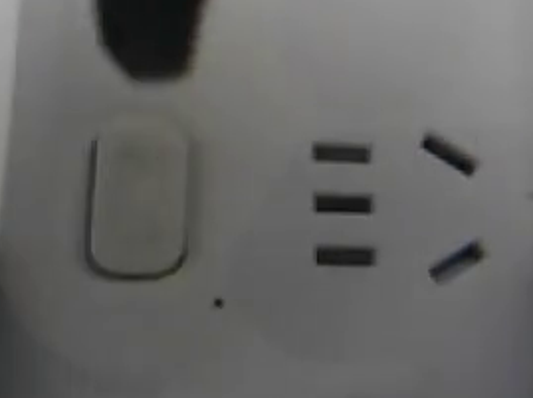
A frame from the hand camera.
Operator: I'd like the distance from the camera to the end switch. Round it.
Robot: 12 centimeters
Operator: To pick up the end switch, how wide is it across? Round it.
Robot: 1 centimeter
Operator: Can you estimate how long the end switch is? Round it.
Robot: 2 centimeters
